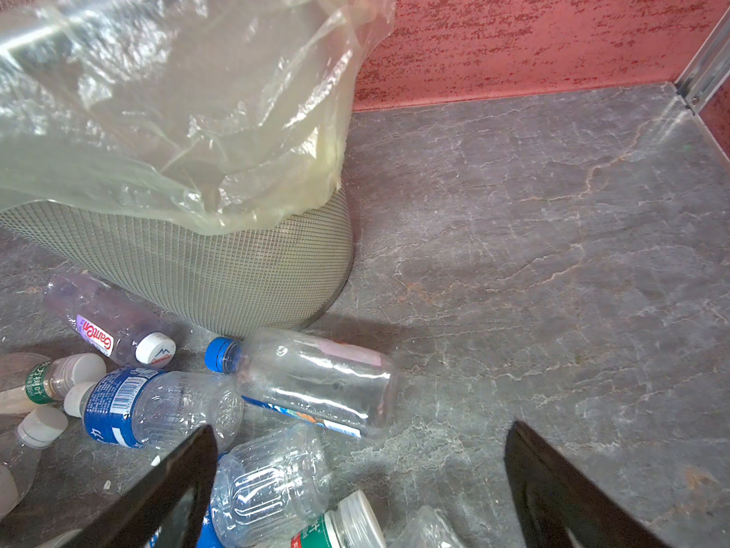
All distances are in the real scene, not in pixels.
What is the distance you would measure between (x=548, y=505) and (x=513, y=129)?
17.92 inches

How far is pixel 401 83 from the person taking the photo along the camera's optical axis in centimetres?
47.9

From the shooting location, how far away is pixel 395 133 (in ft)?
1.509

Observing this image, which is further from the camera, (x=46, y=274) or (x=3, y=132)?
(x=46, y=274)

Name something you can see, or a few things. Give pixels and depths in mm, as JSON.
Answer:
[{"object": "blue-capped bottle", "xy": [312, 379], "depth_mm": 254}]

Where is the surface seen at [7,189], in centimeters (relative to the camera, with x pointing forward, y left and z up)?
(10.7, 13.0, 2.9)

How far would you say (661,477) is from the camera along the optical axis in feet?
0.803

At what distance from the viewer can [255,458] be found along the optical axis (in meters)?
0.234

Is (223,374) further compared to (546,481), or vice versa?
(223,374)

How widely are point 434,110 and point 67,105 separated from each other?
1.535ft

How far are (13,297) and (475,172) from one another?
25.56 inches

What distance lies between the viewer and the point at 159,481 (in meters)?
0.071

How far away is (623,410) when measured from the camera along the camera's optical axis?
0.267m

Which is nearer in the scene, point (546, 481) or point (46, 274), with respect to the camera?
point (546, 481)

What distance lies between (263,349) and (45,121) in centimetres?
20.9

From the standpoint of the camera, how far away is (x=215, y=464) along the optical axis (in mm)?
95

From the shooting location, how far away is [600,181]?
1.222 feet

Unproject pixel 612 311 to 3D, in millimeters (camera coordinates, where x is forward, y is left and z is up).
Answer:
(304, -238, -33)
